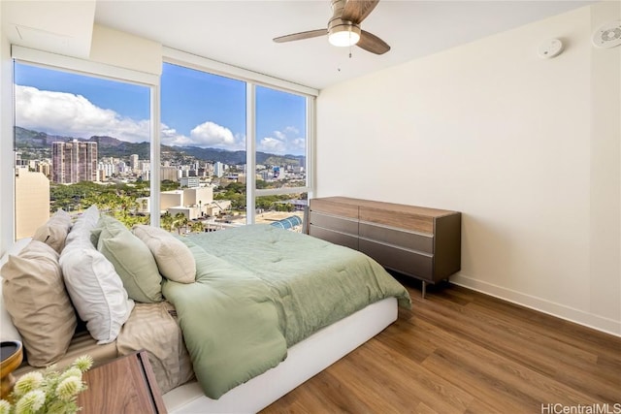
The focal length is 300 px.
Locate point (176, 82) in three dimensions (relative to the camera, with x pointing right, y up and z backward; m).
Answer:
(-1.56, 1.44, -3.46)

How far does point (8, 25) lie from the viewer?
201cm

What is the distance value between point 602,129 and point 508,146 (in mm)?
635

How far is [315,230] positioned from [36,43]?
129 inches

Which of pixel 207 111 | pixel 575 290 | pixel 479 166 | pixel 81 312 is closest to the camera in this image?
pixel 81 312

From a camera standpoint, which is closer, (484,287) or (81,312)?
(81,312)

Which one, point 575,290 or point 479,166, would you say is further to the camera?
point 479,166

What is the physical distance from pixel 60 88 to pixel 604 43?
178 inches

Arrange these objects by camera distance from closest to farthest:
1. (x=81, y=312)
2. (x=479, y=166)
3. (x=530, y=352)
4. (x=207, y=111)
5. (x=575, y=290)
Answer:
(x=81, y=312)
(x=530, y=352)
(x=575, y=290)
(x=479, y=166)
(x=207, y=111)

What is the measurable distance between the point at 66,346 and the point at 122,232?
65 cm

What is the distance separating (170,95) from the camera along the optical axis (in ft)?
11.3

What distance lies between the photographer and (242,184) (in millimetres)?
4168

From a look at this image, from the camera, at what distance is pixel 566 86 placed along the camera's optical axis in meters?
2.45

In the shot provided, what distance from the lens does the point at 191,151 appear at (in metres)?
3.69

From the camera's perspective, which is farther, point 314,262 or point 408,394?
point 314,262

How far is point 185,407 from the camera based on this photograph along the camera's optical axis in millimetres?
1329

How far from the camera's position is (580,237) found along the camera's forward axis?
2.44 m

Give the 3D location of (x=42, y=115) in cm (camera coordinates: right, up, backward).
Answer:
(-241, 82, -268)

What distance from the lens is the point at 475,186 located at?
3.05 m

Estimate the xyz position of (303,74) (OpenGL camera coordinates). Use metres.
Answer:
(-0.10, 1.78, -4.01)

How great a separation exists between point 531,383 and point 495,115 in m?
2.27

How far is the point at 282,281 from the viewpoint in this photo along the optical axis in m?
1.84

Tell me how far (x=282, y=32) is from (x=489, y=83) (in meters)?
2.05
